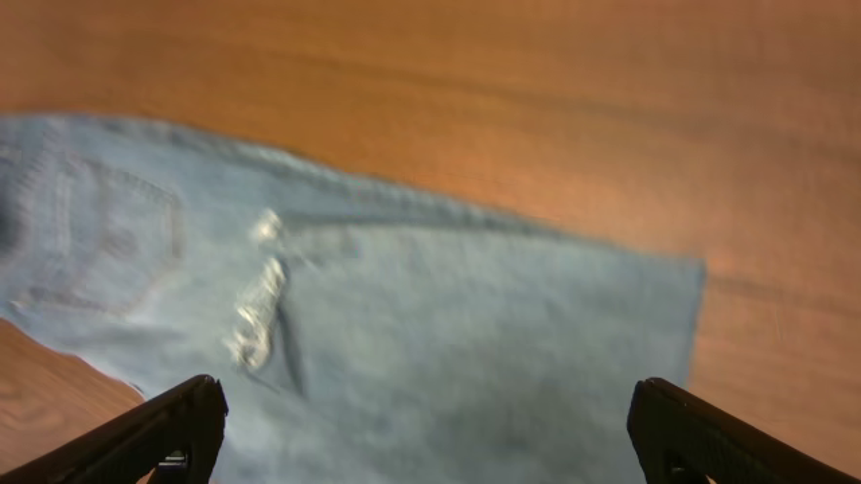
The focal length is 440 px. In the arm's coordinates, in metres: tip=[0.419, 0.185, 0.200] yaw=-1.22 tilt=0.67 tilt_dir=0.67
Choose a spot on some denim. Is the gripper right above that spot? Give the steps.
Denim: at (428, 338)
Going straight down, the gripper lands at: (504, 352)
Offset right in the image ~ -0.052 m
Offset up in the image ~ 0.008 m
Image right, in the arm's axes = (cos(yaw), sin(yaw)) = (cos(-1.22), sin(-1.22)) = (0.344, -0.939)
Image up, in the arm's axes = (-sin(yaw), cos(yaw)) = (0.939, 0.344)
Move = offset right * image right + offset up * image up = -0.052 * (0.344, -0.939) + 0.008 * (0.939, 0.344) = (-0.010, 0.052) m
New position = tip + move = (0.419, 0.185) + (-0.010, 0.052) = (0.409, 0.237) m
Distance to move = sqrt((-0.010)**2 + 0.052**2) = 0.053 m
Lined up (within 0.02 m)? 0.053 >= 0.02, so no
